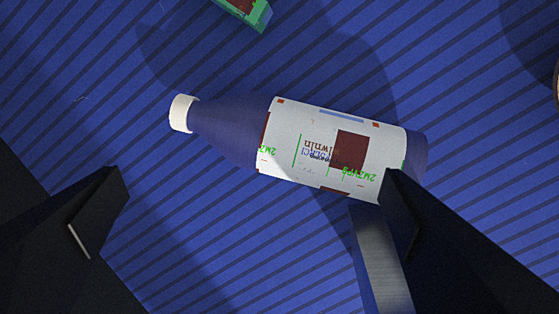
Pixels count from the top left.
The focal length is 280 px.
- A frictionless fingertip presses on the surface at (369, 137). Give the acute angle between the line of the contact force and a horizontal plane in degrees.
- 51 degrees
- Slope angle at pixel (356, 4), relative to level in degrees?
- 0 degrees
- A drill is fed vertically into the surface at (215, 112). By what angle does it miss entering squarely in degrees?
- 37 degrees
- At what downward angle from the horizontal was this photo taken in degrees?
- 77 degrees
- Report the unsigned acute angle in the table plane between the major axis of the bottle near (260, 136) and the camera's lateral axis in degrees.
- 14 degrees
